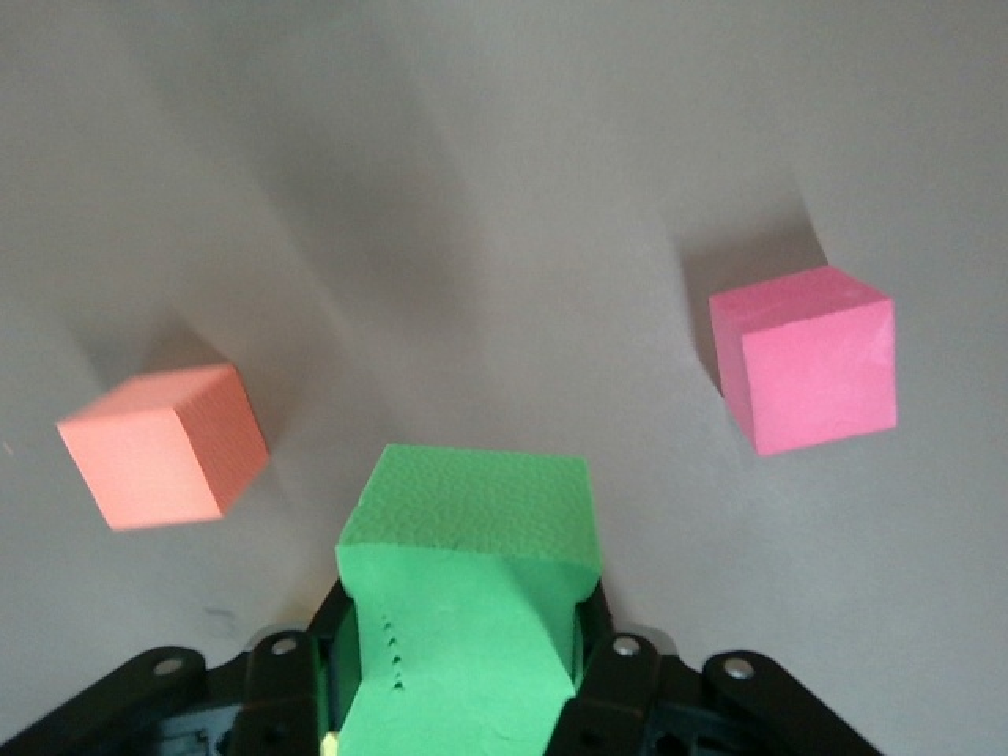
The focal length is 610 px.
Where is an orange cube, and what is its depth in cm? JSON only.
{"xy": [164, 444], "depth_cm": 28.7}
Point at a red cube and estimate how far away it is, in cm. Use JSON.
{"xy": [808, 375], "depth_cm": 25.2}
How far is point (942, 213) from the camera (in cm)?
28.0
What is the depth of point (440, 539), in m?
0.133
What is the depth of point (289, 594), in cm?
39.9
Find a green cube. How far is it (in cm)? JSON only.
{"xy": [466, 522], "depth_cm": 13.9}
